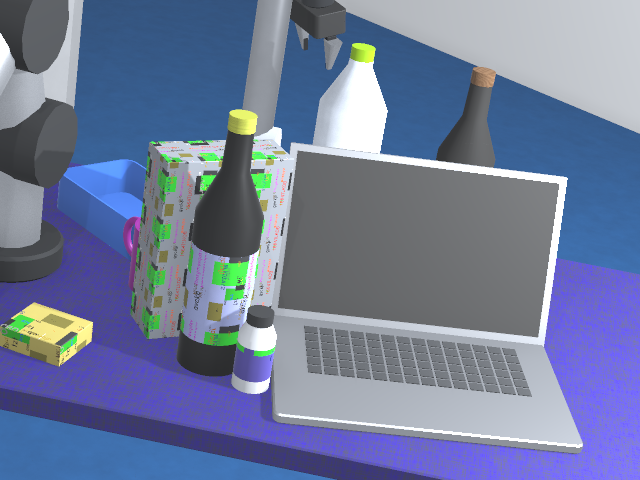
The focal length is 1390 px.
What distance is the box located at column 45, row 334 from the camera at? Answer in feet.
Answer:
5.1
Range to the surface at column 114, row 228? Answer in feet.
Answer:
6.0
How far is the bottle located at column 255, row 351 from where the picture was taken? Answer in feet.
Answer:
5.0
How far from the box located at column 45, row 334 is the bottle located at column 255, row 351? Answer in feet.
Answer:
0.8
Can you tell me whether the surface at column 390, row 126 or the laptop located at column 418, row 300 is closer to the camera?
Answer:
laptop located at column 418, row 300
